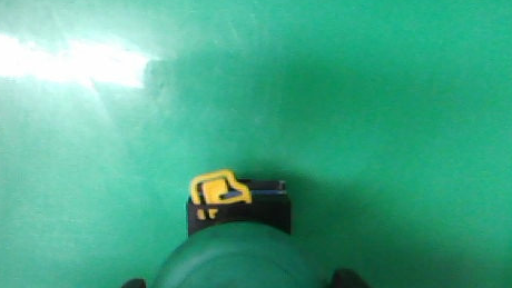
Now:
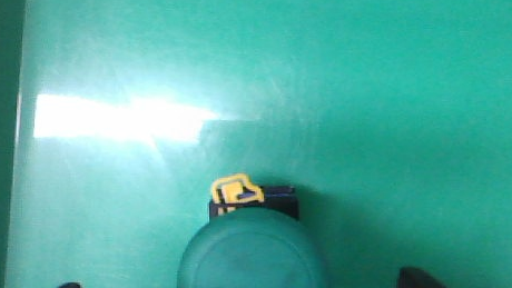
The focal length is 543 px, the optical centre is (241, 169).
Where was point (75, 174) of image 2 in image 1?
[9, 131]
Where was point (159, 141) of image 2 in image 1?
[106, 95]
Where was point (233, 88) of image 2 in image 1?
[188, 35]
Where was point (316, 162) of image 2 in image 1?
[281, 119]
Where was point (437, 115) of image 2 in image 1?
[410, 68]
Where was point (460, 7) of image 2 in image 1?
out of view
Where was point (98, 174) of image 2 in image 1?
[36, 131]
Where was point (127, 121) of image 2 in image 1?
[68, 72]
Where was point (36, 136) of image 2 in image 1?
out of view
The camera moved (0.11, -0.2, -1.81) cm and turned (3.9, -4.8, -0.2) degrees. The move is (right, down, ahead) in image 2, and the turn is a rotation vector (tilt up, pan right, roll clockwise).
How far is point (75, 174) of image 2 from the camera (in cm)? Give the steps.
In image 1: (9, 131)
Lens distortion: small
Corrected for the turn = (9, 131) rotated by (-3.9, 4.8, 0.2) degrees = (62, 168)
Shift in x = 62 - 75 = -13 px
Pixels from centre = 62 - 241 = -179 px
Depth = (focal length * move right - pixels from centre * move ahead) / shift = (543 * 0.11 - (-179) * (-1.81)) / (-13) = (59.73 - 323.99) / (-13) = -264.26 / (-13) = 20.3 cm
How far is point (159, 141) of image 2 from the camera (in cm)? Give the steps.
In image 1: (106, 95)
Lens distortion: small
Corrected for the turn = (106, 95) rotated by (-3.9, 4.8, 0.2) degrees = (154, 133)
Shift in y = 133 - 141 = -8 px, too small to triangulate
Depth by eye: about 20.8 cm
